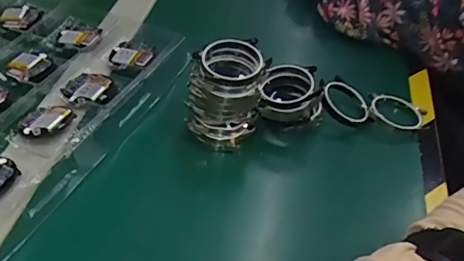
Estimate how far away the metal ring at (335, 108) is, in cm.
40.8
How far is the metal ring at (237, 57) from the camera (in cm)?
34.0
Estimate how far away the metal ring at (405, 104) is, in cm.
41.0
